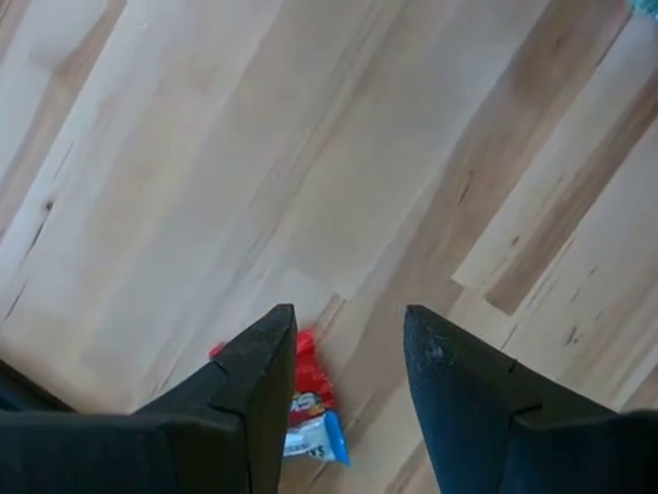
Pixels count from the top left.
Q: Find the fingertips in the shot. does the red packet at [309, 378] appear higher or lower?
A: lower
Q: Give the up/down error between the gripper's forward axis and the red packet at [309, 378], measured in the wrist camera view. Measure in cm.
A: down by 11.1
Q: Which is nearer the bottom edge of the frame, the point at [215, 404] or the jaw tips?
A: the point at [215, 404]
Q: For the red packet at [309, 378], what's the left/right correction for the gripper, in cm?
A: left by 1.4
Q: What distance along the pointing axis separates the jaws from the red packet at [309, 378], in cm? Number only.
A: 13.3
